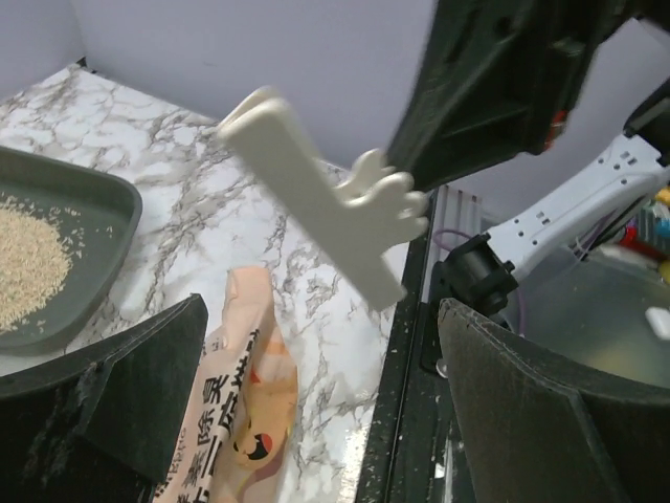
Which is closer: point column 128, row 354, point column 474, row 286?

point column 128, row 354

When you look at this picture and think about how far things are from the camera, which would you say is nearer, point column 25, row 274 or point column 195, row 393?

point column 195, row 393

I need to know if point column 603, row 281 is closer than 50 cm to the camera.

No.

